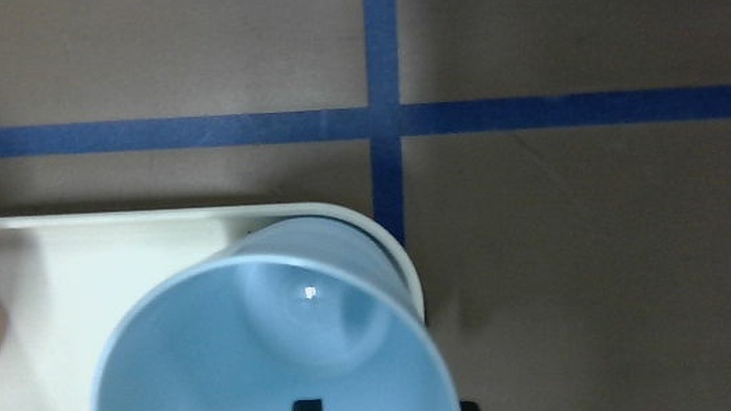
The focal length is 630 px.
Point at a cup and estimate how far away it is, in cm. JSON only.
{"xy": [301, 312], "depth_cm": 21.2}
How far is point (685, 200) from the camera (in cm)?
19.8
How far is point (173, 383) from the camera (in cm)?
15.9
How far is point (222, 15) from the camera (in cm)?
19.4
